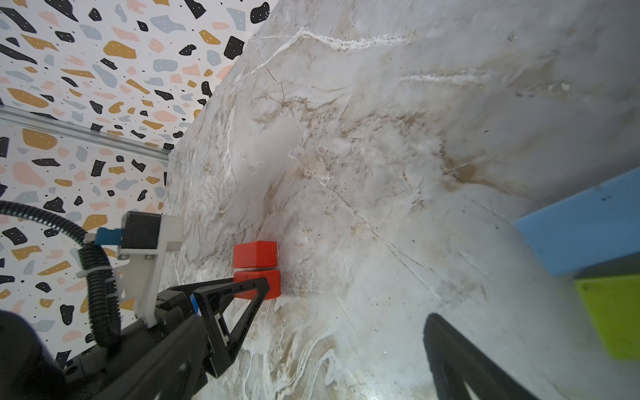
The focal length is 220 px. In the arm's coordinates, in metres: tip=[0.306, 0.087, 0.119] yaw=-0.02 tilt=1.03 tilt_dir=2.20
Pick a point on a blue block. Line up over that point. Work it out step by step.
Blue block: at (581, 232)
Spot straight below the gripper: (413, 301)
Error right in the image: about 0.089 m
Error up in the image: about 0.036 m
Image right, in the arm's axes = (cos(yaw), sin(yaw)) = (cos(-0.02), sin(-0.02)) = (1.000, -0.020)
Image up, in the arm's axes = (-sin(yaw), cos(yaw)) = (0.020, 1.000)
Move = error right * image right + error up * image up = 0.089 * (1.000, -0.020) + 0.036 * (0.020, 1.000) = (0.090, 0.034) m
New position = tip + move = (0.306, 0.087) + (0.090, 0.034) = (0.396, 0.121) m
Distance to move = sqrt(0.090^2 + 0.034^2) = 0.096 m
Lined up to begin with (within 0.02 m)? 0.096 >= 0.02, so no
